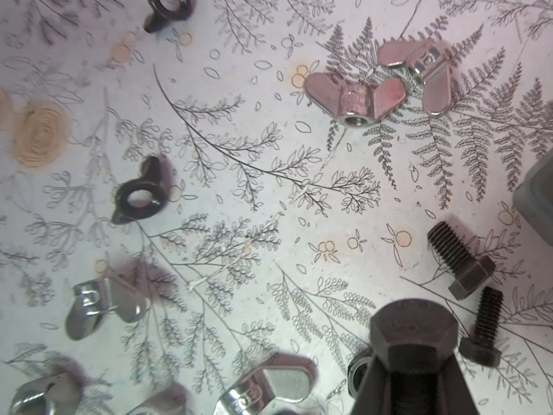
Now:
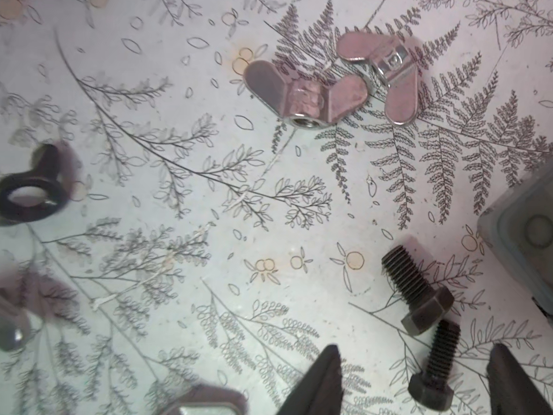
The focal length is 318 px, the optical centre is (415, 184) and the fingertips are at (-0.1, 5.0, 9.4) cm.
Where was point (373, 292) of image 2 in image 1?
[421, 266]
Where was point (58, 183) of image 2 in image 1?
[160, 188]
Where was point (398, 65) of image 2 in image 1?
[432, 64]
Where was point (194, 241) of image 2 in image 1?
[267, 229]
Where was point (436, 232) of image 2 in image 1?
[475, 210]
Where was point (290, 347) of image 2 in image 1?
[351, 318]
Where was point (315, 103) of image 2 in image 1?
[363, 103]
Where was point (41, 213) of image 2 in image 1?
[149, 212]
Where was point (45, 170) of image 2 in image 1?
[152, 176]
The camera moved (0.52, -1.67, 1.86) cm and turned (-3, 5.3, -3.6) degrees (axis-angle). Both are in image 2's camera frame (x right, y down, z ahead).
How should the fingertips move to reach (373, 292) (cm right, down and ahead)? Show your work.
In image 1: (421, 266)
Lens distortion: small
Corrected for the turn = (421, 266) rotated by (3, -5.3, 3.6) degrees = (387, 248)
Disparity in y = 248 − 292 = -44 px
Pixels from centre = 248 − 184 = 64 px
Depth = (focal length × move down − pixels from centre × move ahead) ÷ disparity = (318 × (-1.67) − 64 × 1.86) ÷ (-44) = (-531.06 − 119.04) ÷ (-44) = -650.1 ÷ (-44) = 14.8 cm
Right of the camera ≈ -1.9 cm
Down from the camera ≈ 4.7 cm
Offset = (right, down, depth) − fingertips = (-1.9, 4.7, 14.8) − (-0.1, 5.0, 9.4) = (-1.8, -0.3, 5.4) cm
Between the fingers? no
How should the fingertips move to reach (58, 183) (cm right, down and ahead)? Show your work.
In image 1: (160, 188)
Lens distortion: small
Corrected for the turn = (160, 188) rotated by (3, -5.3, 3.6) degrees = (108, 153)
Disparity in x = 108 − 58 = 50 px
Pixels from centre = 108 − 415 = -307 px
Depth = (focal length × move right − pixels from centre × move ahead) ÷ disparity = (318 × 0.52 − (-307) × 1.86) ÷ 50 = (165.36 − (-571.02)) ÷ 50 = 736.38 ÷ 50 = 14.7 cm
Right of the camera = (x − centre x) × depth ÷ focal length = (58 − 415) × 14.7 ÷ 318 = -16.5 cm
Down from the camera = (y − centre y) × depth ÷ focal length = (183 − 184) × 14.7 ÷ 318 = 0.0 cm
Offset = (right, down, depth) − fingertips = (-16.5, 0.0, 14.7) − (-0.1, 5.0, 9.4) = (-16.4, -5.0, 5.3) cm
Between the fingers? no
